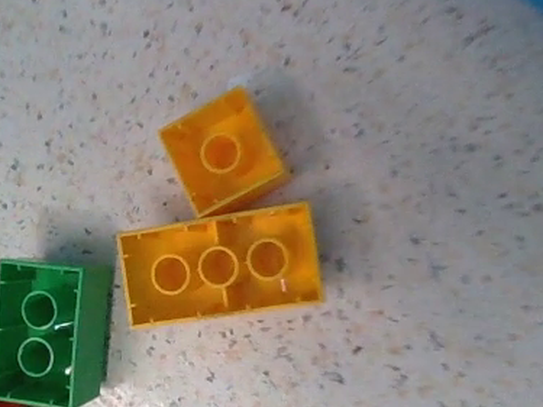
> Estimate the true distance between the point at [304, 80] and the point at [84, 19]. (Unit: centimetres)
8.7cm
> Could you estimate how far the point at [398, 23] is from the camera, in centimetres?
19.4cm
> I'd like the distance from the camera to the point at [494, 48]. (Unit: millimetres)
187mm
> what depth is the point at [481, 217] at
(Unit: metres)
0.185m
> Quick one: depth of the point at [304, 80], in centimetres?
19.9cm
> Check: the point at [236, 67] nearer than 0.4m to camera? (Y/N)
Y
